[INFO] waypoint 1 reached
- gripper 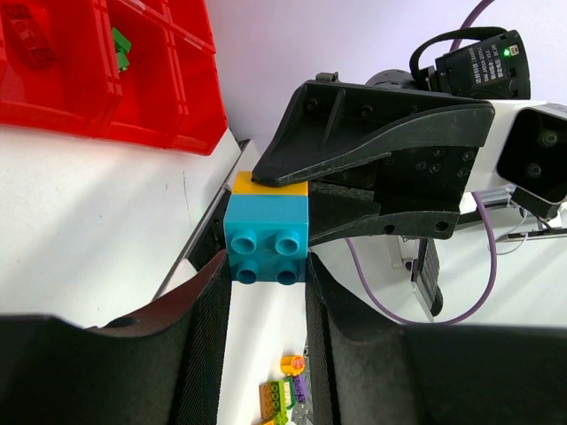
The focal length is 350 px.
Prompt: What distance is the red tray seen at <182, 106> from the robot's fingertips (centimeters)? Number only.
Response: 43.0

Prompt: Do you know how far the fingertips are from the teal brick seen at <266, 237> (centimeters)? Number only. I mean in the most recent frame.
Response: 2.4

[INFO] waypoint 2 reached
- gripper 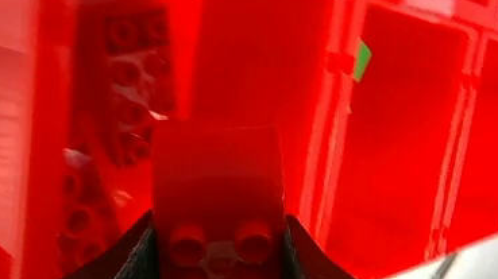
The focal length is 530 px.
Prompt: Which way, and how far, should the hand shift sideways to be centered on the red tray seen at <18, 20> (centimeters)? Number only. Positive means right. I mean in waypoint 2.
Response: -5.0

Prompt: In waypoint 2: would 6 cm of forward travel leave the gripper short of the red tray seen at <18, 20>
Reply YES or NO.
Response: NO

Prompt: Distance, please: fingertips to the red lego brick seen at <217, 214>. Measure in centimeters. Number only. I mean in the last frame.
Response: 2.0

